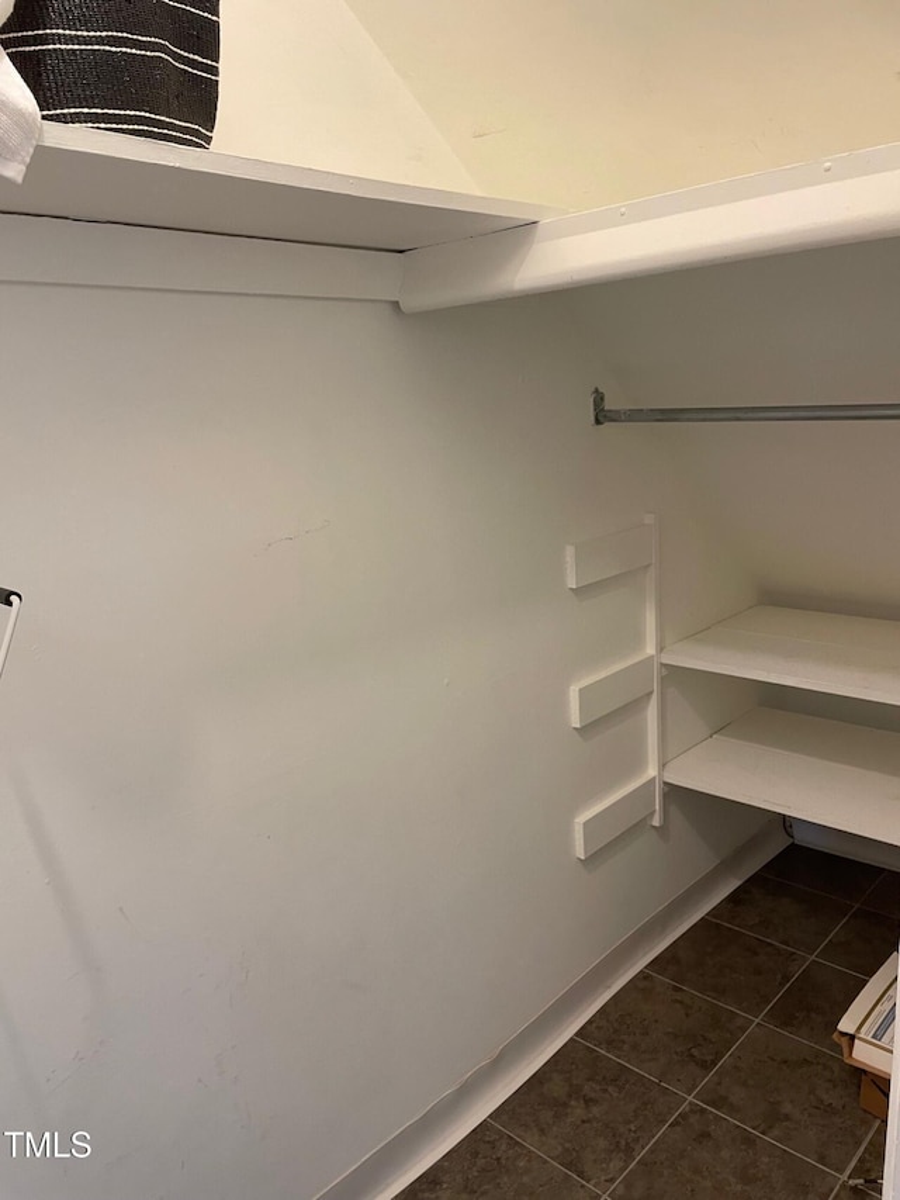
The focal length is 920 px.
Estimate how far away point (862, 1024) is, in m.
1.806
